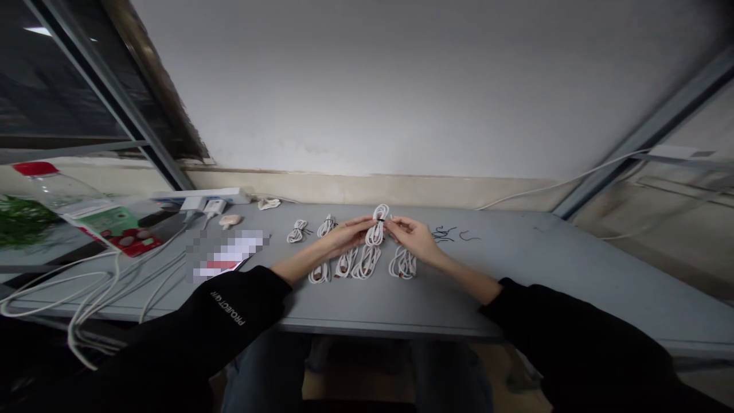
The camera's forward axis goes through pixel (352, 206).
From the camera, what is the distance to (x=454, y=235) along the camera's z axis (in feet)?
1.41

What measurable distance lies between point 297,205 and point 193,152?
1.118 feet

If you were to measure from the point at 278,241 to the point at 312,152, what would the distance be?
0.31 m

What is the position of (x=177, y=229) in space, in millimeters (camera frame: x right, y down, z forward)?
(-416, 72, 429)

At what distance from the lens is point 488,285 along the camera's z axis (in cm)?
24.3

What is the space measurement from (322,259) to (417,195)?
380 mm

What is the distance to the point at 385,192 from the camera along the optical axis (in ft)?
1.76

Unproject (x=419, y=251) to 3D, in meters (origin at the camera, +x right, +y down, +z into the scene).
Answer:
(0.108, 0.093, 0.288)

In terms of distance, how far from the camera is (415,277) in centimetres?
32.4

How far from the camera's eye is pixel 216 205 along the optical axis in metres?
0.51

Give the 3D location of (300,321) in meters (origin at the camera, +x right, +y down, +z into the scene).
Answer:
(-0.073, 0.215, 0.256)

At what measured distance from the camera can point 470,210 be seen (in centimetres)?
55.8

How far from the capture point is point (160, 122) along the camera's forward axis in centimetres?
44.7

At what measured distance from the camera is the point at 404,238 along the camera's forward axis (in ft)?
0.98

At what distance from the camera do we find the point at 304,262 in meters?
0.28

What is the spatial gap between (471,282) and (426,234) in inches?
3.97
